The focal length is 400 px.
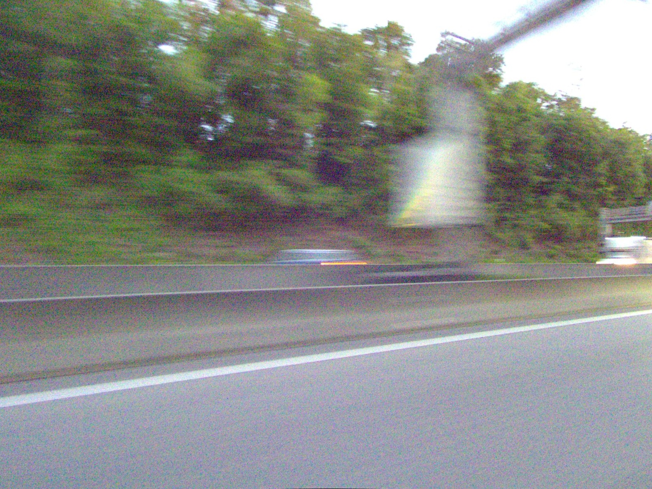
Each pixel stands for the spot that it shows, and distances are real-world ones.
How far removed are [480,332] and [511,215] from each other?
167 feet

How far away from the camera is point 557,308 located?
9303mm

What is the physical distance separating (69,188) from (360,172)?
26812 millimetres

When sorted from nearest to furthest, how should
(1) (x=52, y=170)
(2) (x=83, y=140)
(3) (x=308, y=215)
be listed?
(1) (x=52, y=170) → (2) (x=83, y=140) → (3) (x=308, y=215)

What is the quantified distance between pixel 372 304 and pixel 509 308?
142 inches

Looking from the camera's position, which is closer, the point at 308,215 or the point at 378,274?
the point at 378,274

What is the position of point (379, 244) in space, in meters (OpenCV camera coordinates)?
(5.27, 0.01, 39.19)

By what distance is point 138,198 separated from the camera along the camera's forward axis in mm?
33108

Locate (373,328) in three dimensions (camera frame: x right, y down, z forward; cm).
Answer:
(80, 136, 673)

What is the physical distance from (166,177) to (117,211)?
450 cm

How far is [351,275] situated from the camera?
9.34 m

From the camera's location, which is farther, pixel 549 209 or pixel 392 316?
pixel 549 209

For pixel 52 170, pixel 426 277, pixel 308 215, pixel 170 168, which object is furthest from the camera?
pixel 308 215

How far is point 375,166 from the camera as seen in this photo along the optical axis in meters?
45.7

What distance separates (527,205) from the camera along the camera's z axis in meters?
56.2

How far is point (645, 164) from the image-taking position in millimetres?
77177

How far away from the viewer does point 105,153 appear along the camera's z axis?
32820 mm

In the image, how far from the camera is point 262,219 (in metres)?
34.9

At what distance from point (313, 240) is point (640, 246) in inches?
1185

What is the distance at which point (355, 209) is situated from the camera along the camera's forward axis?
40878mm

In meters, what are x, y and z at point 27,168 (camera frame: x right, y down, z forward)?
(-21.42, -5.20, 29.23)

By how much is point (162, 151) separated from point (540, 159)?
46497 mm

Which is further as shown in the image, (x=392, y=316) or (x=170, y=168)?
(x=170, y=168)
